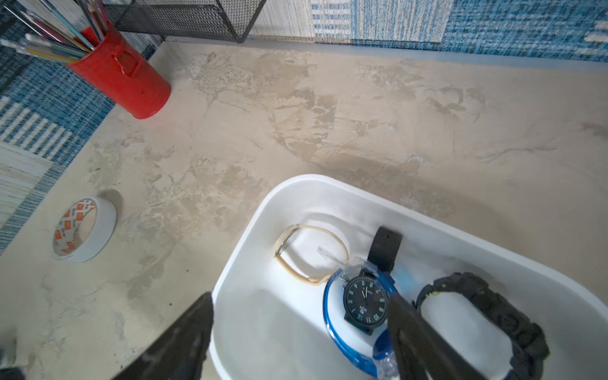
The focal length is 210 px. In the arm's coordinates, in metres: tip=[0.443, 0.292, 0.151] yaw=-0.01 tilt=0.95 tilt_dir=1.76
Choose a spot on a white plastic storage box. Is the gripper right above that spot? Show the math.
White plastic storage box: at (329, 180)
Where the gripper would land: (337, 306)
Offset right in the picture ≈ 0.007 m (measured parallel to the ground, though from here the point appears left of the landing spot)
Offset up in the picture ≈ 0.094 m
Picture right, in the arm's axes = (cos(yaw), sin(yaw)) = (cos(-0.01), sin(-0.01)) = (1.000, -0.010)
Picture up, in the arm's axes = (-sin(yaw), cos(yaw)) = (0.010, 1.000)
Move = offset right × picture right + offset up × picture up = 0.007 × (1.000, -0.010) + 0.094 × (0.010, 1.000) = (0.008, 0.094) m
Goal = tip + move = (0.443, 0.292) + (0.008, 0.094) = (0.451, 0.386) m
Length of the move = √(0.008² + 0.094²) = 0.094 m
Lined up (within 0.02 m)? 0.094 ≥ 0.02, so no
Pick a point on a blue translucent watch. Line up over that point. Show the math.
Blue translucent watch: at (364, 305)
Where the gripper would land: (337, 306)
Offset right in the picture ≈ 0.026 m
Offset up in the picture ≈ 0.001 m
Picture right, in the arm's axes = (cos(yaw), sin(yaw)) = (cos(-0.01), sin(-0.01)) = (1.000, -0.010)
Picture up, in the arm's axes = (-sin(yaw), cos(yaw)) = (0.010, 1.000)
Move = offset right × picture right + offset up × picture up = 0.026 × (1.000, -0.010) + 0.001 × (0.010, 1.000) = (0.026, 0.001) m
Goal = tip + move = (0.443, 0.292) + (0.026, 0.001) = (0.469, 0.293) m
Length of the move = √(0.026² + 0.001²) = 0.026 m
Lined up to begin with (within 0.02 m)? 0.026 ≥ 0.02, so no
